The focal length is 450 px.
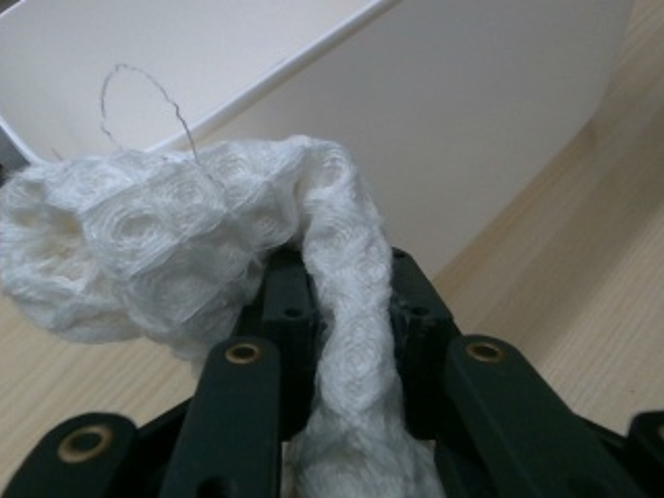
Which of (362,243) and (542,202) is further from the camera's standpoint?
(542,202)

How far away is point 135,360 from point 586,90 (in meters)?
0.278

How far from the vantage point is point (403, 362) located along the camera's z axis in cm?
8.0

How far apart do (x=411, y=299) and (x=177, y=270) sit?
0.144 feet

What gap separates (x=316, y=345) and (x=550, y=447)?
0.040 metres

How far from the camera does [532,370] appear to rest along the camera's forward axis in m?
0.068

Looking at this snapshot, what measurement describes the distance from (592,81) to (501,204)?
0.076 m

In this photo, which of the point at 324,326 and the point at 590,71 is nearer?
the point at 324,326

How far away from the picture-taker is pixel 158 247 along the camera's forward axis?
0.261 ft

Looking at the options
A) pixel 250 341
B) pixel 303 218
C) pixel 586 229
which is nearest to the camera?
pixel 250 341

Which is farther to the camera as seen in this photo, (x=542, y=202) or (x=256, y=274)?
(x=542, y=202)

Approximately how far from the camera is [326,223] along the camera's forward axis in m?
0.091

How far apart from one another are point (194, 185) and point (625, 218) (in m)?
0.220

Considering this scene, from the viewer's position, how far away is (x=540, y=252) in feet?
0.743

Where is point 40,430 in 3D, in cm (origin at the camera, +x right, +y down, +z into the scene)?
(-15.7, 9.8, 23.1)

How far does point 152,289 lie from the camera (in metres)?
0.081

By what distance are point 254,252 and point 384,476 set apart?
0.154 feet

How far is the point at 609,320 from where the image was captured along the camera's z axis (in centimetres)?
19.9

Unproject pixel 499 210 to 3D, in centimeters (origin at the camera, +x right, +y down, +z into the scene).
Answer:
(8.7, -2.0, 24.2)

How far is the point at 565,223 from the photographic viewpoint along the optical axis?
23.3cm

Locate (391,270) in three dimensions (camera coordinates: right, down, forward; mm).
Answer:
(12, 4, 90)

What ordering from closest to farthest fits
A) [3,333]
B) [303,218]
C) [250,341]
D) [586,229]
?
1. [250,341]
2. [303,218]
3. [586,229]
4. [3,333]

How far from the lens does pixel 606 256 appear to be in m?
0.217
